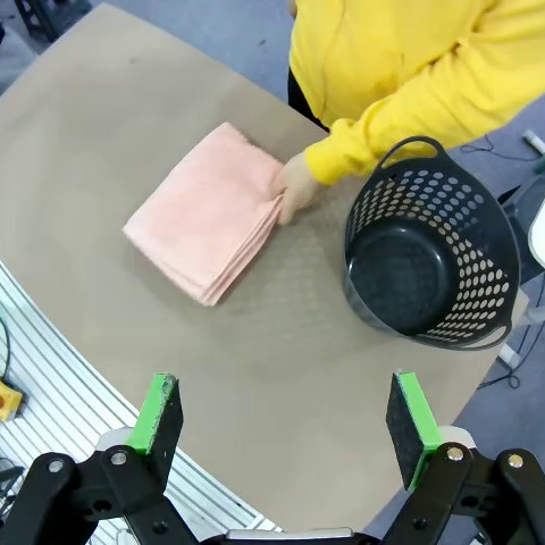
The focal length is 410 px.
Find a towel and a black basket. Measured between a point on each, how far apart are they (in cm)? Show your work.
Towel: pixel (207, 220), depth ≈ 64.3 cm
Black basket: pixel (432, 254), depth ≈ 68.5 cm
Offset in the image plane ≈ 38.6 cm
Depth offset = 68.5 - 64.3 = 4.2 cm
Straight-line distance = sqrt(offset in the image plane^2 + depth offset^2) = sqrt(38.6^2 + 4.2^2) = 38.8 cm
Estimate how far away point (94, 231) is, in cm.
71.1
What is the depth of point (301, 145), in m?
0.73
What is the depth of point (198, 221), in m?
0.65
